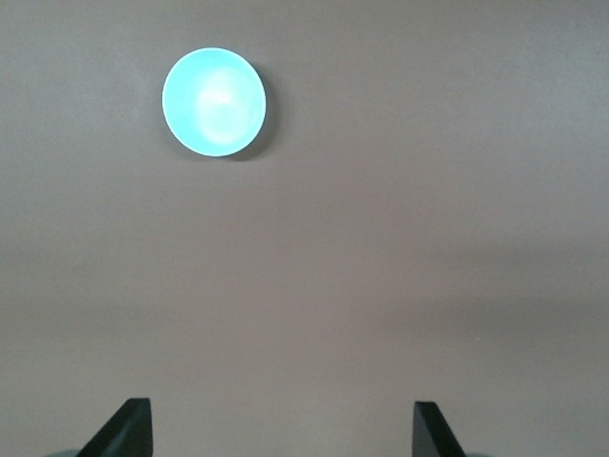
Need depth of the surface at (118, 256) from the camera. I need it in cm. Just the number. 60.7
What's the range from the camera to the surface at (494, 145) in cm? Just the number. 55.6
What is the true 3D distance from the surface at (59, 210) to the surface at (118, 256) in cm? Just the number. 9.7
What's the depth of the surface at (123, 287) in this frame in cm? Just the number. 61.5
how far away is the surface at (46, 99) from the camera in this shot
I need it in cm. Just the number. 57.4
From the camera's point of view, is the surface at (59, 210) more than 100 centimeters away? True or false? False
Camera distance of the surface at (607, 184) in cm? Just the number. 55.7
